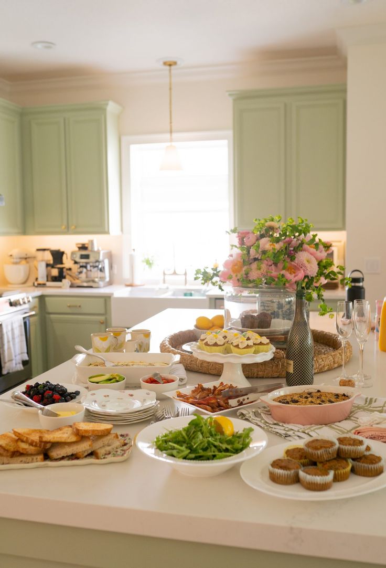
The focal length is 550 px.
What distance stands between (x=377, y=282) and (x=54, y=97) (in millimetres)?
3363

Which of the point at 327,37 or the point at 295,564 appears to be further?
the point at 327,37

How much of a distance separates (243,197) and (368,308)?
2.88 metres

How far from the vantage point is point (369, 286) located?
13.6 ft

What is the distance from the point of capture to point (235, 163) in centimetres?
453

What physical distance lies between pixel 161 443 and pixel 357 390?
0.63 meters

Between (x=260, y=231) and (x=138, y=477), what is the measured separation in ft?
3.63

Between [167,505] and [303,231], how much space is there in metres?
1.18

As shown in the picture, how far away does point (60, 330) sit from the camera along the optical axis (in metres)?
4.69

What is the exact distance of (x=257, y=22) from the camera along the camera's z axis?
3.75 m

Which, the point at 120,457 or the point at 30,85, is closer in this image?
the point at 120,457

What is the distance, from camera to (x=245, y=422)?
126 cm

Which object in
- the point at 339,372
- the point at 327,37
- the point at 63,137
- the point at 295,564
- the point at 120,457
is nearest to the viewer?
the point at 295,564

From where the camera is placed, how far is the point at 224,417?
1226 millimetres

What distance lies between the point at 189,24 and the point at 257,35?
1.84 feet

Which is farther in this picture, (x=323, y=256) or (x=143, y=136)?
(x=143, y=136)

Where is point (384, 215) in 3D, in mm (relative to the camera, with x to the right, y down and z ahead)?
(1414, -505, 4047)

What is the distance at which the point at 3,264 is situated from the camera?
5184 mm

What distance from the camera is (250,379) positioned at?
1.86m

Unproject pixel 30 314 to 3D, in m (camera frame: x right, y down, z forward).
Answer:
(-1.31, 0.25, 4.42)

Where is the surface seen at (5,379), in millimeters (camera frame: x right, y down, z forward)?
(-1398, 713, 4090)

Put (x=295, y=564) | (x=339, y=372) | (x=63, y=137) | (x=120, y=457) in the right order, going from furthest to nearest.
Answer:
(x=63, y=137) > (x=339, y=372) > (x=120, y=457) > (x=295, y=564)

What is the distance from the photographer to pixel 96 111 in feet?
15.6
